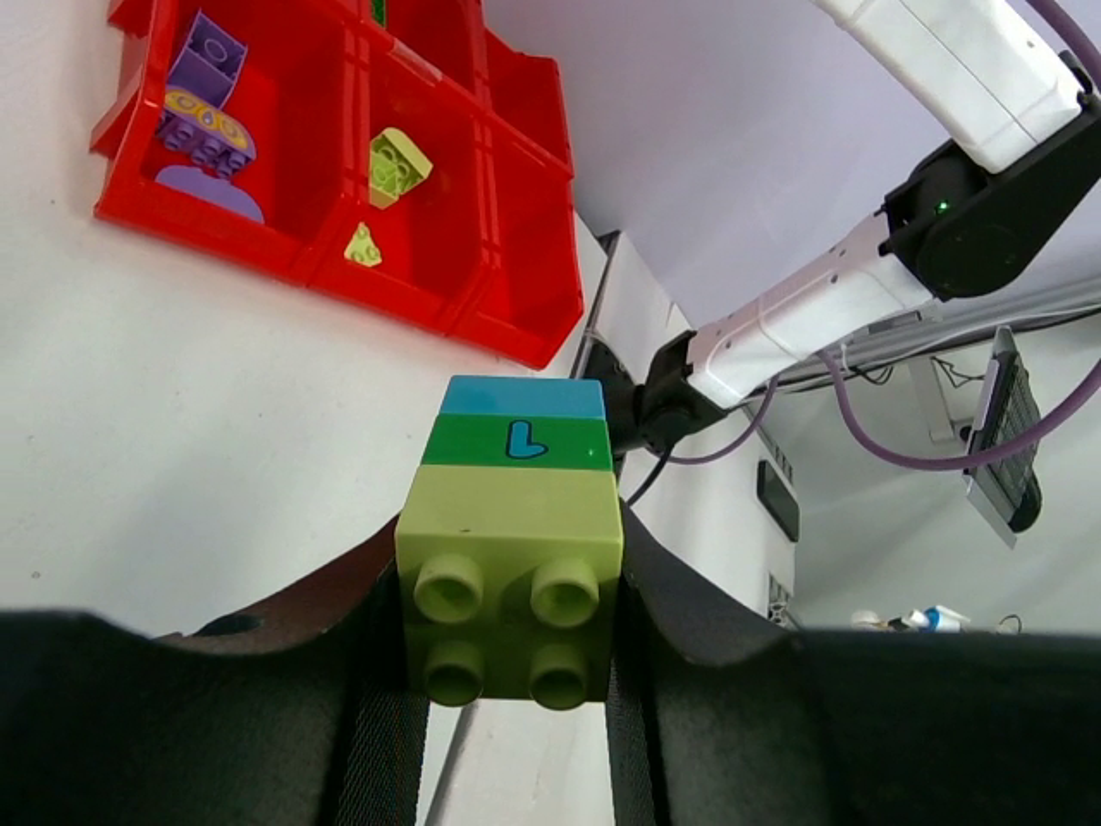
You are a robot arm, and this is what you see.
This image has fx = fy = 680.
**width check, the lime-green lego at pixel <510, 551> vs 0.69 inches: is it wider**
yes

